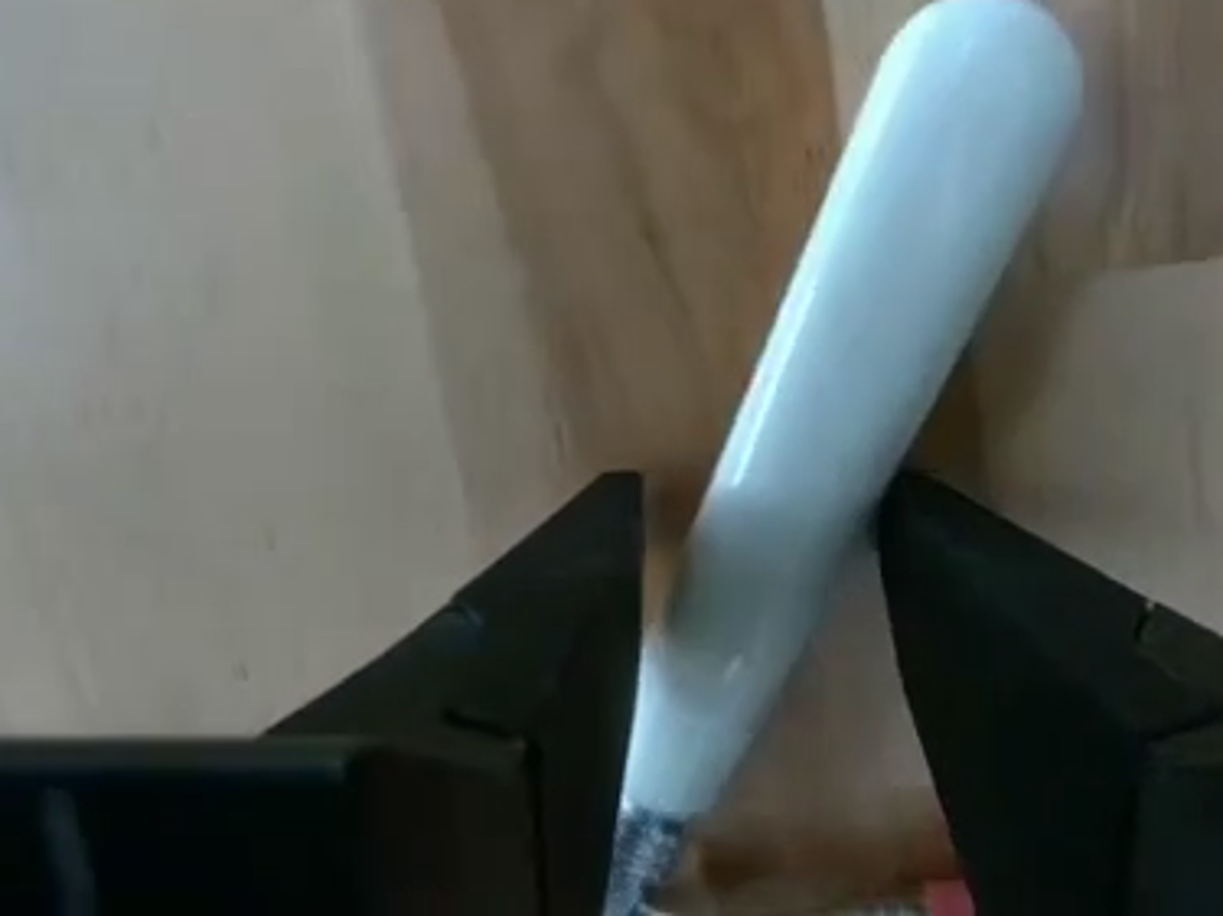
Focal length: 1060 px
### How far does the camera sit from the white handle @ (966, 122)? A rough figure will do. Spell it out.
ninety-four millimetres

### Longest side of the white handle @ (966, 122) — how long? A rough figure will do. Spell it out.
eighty-four millimetres

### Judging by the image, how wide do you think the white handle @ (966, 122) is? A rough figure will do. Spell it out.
sixteen millimetres

